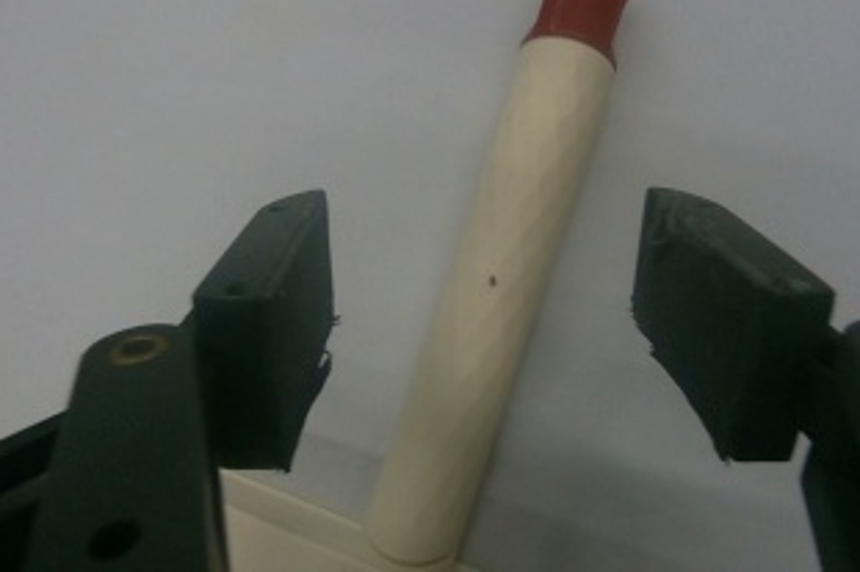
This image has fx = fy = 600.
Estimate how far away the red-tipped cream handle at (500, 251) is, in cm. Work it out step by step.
Physical size ≈ 1.9 cm
Opposite edges: (463, 239), (547, 267)
Size in pixels = √((547 - 463)² + (267 - 239)²) = 89 px
Distance = focal length · physical size / size in pixels = 600 · 1.9 / 89 = 12.8 cm
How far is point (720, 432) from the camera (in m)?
0.079
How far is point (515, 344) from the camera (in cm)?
12.7
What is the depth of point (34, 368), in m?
0.154
